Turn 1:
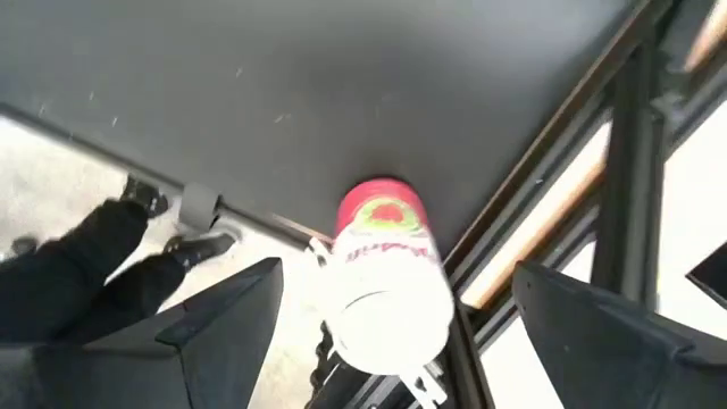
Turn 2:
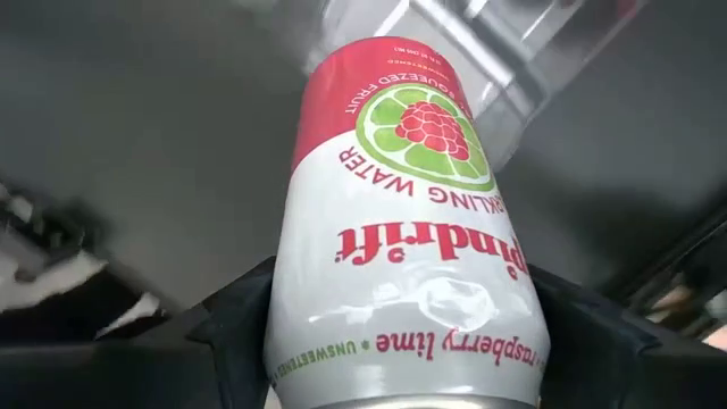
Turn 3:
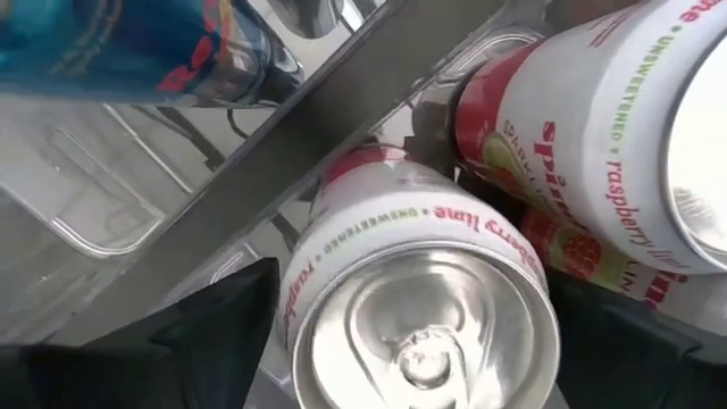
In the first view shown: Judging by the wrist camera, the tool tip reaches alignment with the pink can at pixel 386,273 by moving down.
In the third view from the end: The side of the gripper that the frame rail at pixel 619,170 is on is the right.
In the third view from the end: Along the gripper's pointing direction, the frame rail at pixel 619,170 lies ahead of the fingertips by 3.3 inches.
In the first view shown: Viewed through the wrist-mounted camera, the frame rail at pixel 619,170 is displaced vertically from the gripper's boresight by 0.3 inches up.
